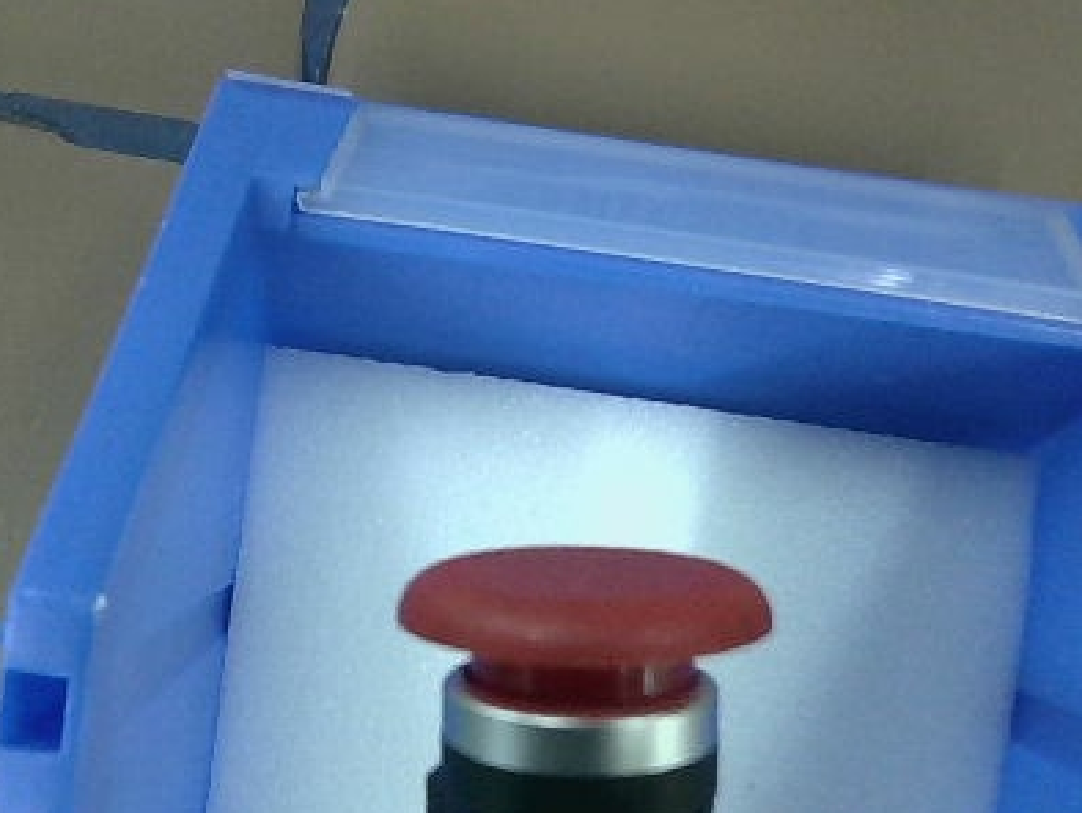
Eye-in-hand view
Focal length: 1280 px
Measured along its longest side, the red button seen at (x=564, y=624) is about 1.6 in.
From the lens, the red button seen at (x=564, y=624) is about 5.3 in away.
